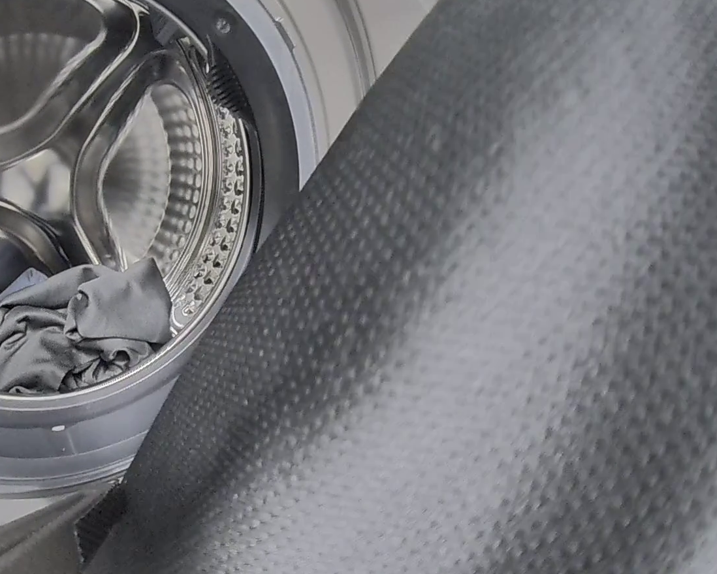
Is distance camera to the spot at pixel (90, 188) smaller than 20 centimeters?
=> No.
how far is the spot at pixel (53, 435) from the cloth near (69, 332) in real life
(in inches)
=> 3.4 inches.
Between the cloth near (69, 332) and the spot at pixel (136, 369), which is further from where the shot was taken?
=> The spot at pixel (136, 369).
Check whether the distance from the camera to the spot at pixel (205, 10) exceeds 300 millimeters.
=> No.
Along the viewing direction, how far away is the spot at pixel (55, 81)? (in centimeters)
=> 25.2 centimeters.
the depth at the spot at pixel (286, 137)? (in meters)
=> 0.215 meters.
